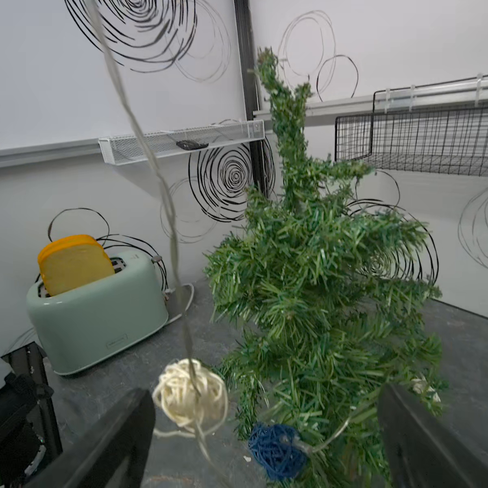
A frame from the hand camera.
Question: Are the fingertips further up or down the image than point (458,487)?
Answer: up

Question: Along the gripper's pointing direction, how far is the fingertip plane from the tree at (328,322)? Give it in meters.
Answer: 0.112

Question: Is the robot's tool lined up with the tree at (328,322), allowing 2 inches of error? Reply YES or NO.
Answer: NO

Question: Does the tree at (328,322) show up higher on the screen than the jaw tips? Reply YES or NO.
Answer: YES

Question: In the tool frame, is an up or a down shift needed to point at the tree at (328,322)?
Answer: down

